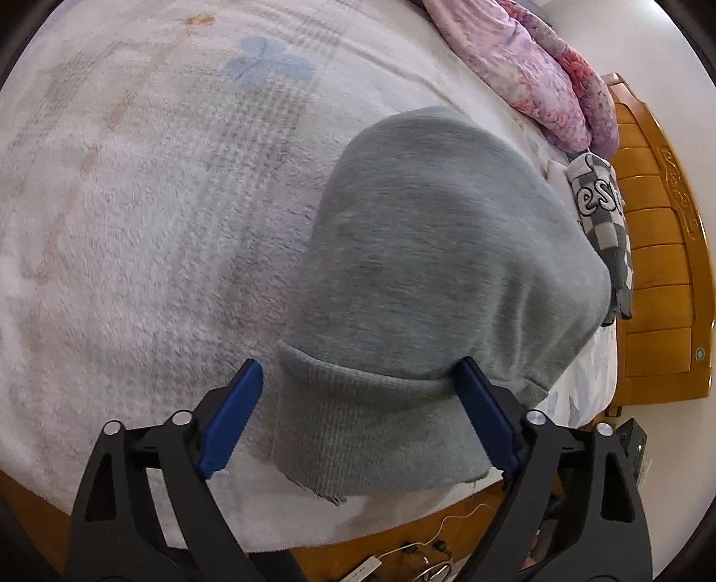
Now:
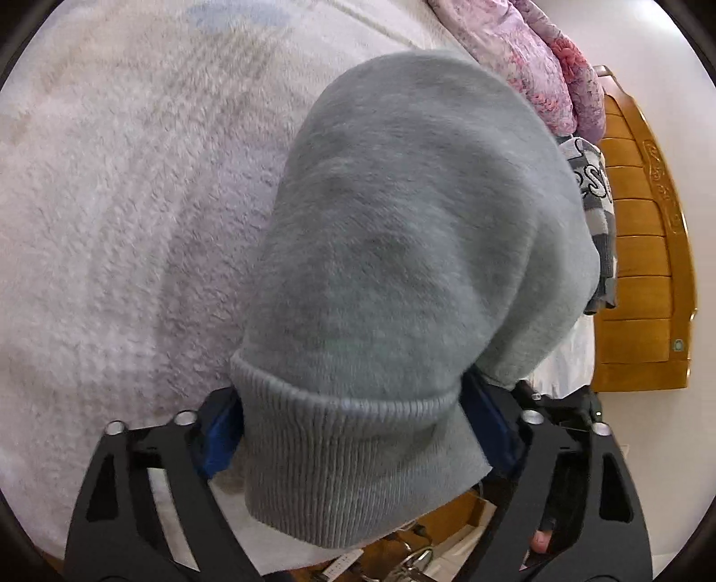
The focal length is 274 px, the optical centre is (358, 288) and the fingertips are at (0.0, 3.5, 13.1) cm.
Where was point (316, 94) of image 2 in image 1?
[343, 142]
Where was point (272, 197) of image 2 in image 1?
[310, 228]
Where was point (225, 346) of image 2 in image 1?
[275, 338]
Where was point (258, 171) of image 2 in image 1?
[300, 207]
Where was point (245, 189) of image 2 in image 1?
[291, 222]
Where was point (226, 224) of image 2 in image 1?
[277, 249]
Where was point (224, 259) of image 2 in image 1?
[276, 275]
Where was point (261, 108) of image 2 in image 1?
[298, 154]
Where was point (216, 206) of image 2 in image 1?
[269, 235]
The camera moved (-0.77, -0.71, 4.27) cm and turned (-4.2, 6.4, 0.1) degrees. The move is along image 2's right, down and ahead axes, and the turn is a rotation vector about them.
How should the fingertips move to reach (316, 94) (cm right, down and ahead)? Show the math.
Match in image 1: (343, 142)
Lens distortion: too large to triangulate
Estimated depth ≈ 14.5 cm
Right of the camera ≈ -2.7 cm
Down from the camera ≈ -12.7 cm
From the fingertips = (right, down, depth) - fingertips = (-2.7, -12.7, 14.5) - (0.0, 3.5, 13.1) = (-2.7, -16.2, 1.4) cm
Between the fingers? no
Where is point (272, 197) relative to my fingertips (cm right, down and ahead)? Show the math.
Match in image 1: (310, 228)
Lens distortion: small
With the camera's turn undone = (310, 228) rotated by (4.2, -6.4, -0.1) degrees = (276, 205)
Shift in y = 205 - 197 = 8 px, too small to triangulate
Estimated depth ≈ 12.8 cm
Right of the camera ≈ -4.3 cm
Down from the camera ≈ -4.6 cm
From the fingertips = (right, down, depth) - fingertips = (-4.3, -4.6, 12.8) - (0.0, 3.5, 13.1) = (-4.3, -8.1, -0.3) cm
Between the fingers? no
